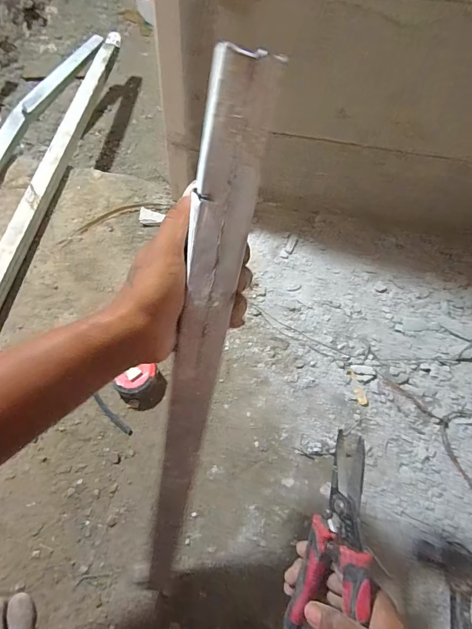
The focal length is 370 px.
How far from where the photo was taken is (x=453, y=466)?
23.67 inches

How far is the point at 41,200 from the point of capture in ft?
2.348

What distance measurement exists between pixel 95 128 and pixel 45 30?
534 mm

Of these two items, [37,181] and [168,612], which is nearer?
[168,612]

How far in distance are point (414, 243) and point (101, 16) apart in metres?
1.383

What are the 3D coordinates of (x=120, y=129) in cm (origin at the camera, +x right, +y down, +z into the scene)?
(-34.8, -55.3, 106.1)

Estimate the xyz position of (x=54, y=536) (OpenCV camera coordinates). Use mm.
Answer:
(-257, 312, 508)

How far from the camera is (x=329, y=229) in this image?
78.0 centimetres

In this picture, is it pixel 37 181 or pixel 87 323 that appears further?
pixel 37 181

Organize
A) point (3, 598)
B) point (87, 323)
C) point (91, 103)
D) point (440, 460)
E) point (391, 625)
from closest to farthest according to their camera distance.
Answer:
point (87, 323) < point (391, 625) < point (3, 598) < point (440, 460) < point (91, 103)

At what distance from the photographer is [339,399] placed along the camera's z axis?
0.632 m

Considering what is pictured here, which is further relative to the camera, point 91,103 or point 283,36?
point 91,103

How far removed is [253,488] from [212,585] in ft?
0.436

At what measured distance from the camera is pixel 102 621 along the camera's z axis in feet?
1.566

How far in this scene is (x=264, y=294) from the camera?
0.708 metres

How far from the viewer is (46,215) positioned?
739 mm

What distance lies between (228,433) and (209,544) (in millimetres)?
151

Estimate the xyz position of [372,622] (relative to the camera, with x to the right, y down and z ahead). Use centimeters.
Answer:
(11.0, 25.2, 31.8)

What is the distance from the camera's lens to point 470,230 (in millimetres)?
771

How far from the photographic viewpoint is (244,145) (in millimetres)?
212

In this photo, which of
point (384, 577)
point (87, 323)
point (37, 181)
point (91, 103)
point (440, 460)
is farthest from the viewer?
point (91, 103)

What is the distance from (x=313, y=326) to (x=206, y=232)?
1.585 feet

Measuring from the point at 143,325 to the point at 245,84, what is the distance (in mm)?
158
